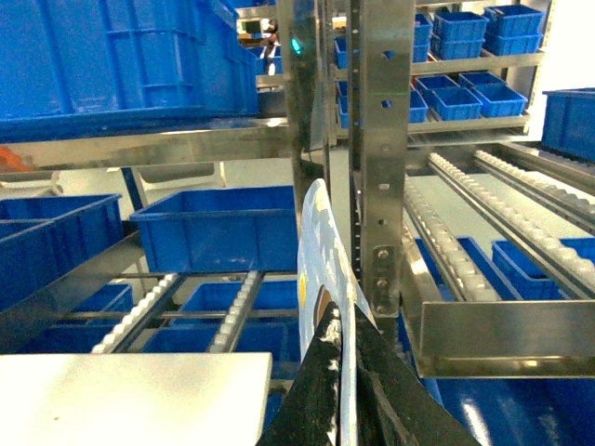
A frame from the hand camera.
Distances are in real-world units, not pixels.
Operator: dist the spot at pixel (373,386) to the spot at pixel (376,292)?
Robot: They're about 494 mm apart.
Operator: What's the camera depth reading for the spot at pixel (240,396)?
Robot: About 496 mm.
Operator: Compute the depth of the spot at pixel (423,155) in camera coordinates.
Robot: 1180 mm.
